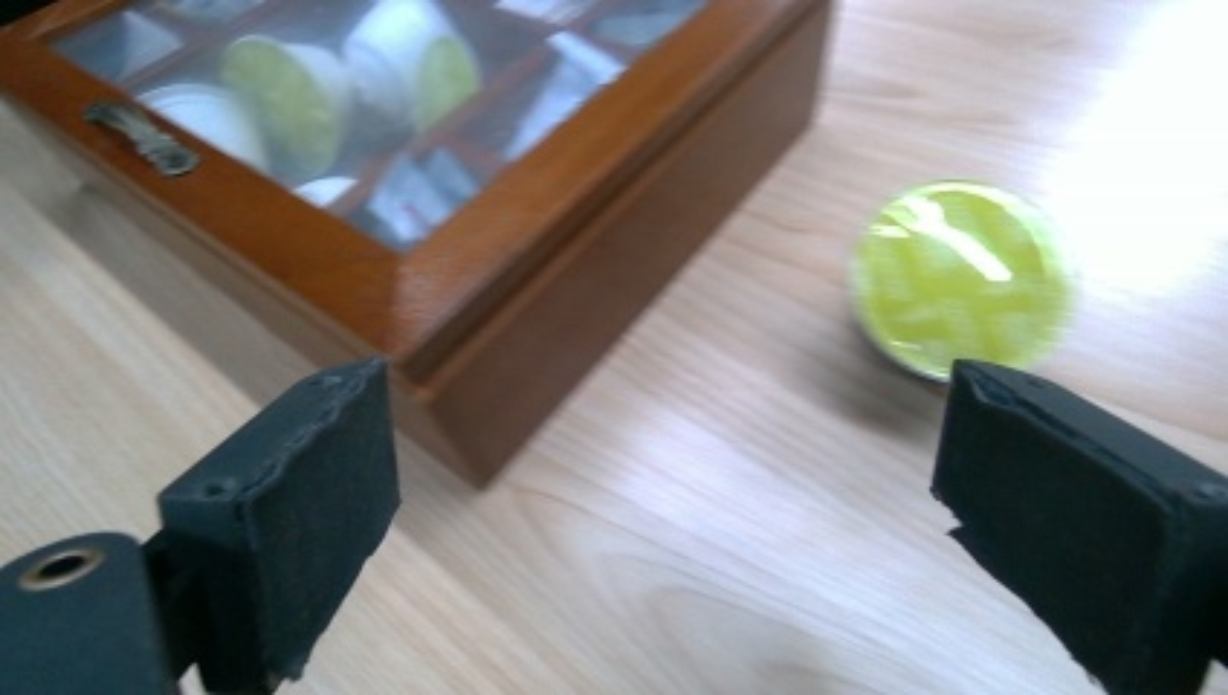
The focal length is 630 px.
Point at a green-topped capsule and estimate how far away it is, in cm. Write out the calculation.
Pixel: (960, 273)
Endpoints: (856, 297), (1064, 258)
Span in pixels = √((1064 − 856)² + (297 − 258)²) = 212 px
Physical span ≈ 5.1 cm
Distance from the camera = focal length × physical span / span in pixels = 630 × 5.1 / 212 = 15.2 cm
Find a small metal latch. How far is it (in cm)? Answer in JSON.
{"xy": [140, 134], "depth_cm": 18.5}
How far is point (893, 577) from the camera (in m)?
0.15
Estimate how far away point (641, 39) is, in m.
0.22
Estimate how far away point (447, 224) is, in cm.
15.3
